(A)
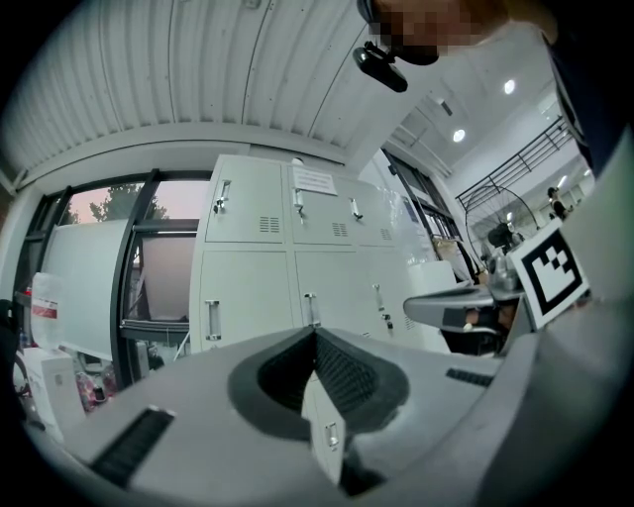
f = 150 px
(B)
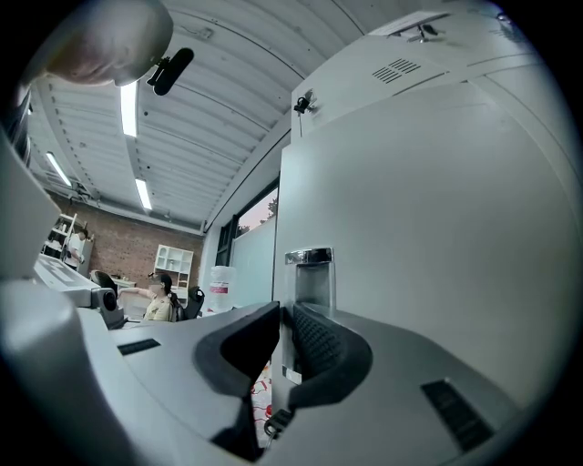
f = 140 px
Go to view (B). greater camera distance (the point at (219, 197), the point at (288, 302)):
the point at (219, 197)
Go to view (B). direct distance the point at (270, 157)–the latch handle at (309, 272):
174.6 centimeters
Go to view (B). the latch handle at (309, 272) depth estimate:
11.3 centimeters
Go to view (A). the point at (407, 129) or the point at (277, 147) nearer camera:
the point at (277, 147)
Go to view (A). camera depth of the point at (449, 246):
173.5 centimeters
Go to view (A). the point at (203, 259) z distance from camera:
38.3 centimeters
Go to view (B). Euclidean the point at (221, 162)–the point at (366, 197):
235.1 centimeters
